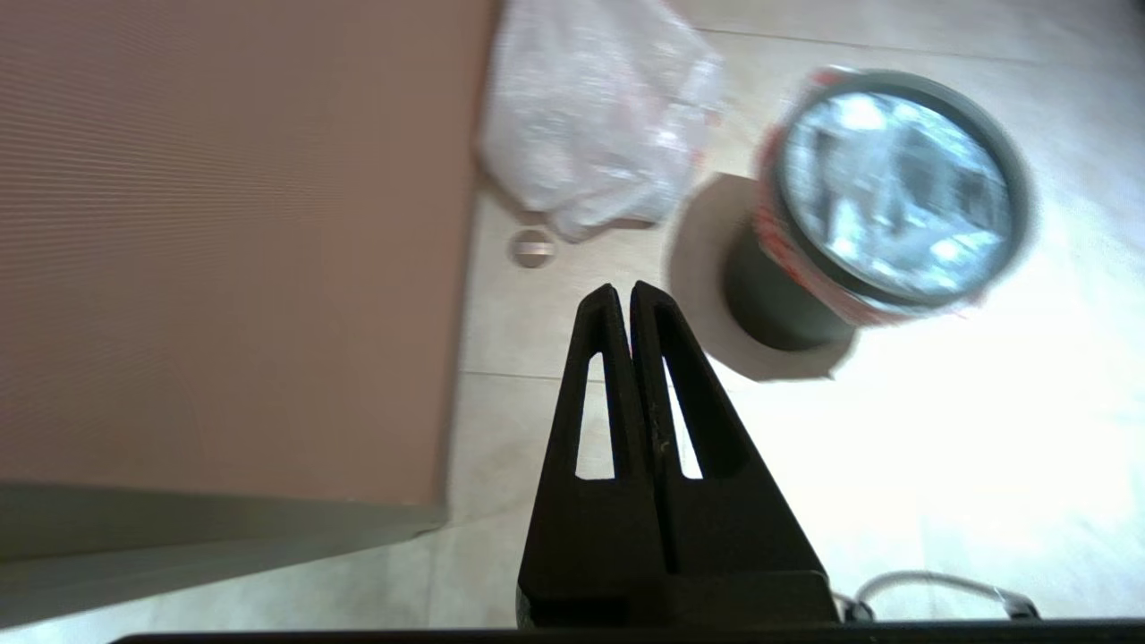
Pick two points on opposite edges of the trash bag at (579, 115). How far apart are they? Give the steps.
Real size ≈ 31.1 cm
Edge pixels: (486, 103), (706, 132)
Size in pixels = √((706 − 486)² + (132 − 103)²) = 222 px
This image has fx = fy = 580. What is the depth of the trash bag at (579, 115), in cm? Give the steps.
Depth = focal length × real size ÷ size in pixels = 580 × 31.1 ÷ 222 = 81.3 cm
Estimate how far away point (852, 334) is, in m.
0.80
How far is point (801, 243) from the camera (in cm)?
54.3
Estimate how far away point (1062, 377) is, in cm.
79.8
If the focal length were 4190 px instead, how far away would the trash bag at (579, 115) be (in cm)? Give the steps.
Depth = focal length × real size ÷ size in pixels = 4190 × 31.1 ÷ 222 = 587.0 cm
